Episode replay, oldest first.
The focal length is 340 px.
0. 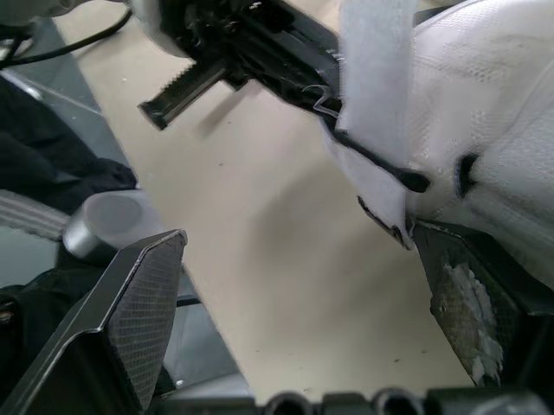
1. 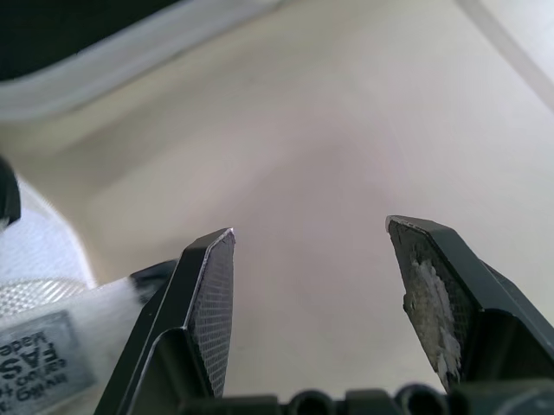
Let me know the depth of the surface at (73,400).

0.083 m

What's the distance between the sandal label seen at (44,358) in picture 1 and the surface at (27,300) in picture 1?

0.018 m

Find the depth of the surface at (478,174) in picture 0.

0.077 m

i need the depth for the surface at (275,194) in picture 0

0.163 m

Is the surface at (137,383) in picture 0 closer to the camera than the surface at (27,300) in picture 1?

yes

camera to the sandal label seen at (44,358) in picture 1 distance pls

0.084 m

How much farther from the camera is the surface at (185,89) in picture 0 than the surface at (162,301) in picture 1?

0.080 m

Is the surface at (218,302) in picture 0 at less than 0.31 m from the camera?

yes

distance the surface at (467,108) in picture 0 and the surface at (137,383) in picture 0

0.093 m

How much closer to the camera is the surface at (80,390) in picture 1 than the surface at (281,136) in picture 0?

0.089 m

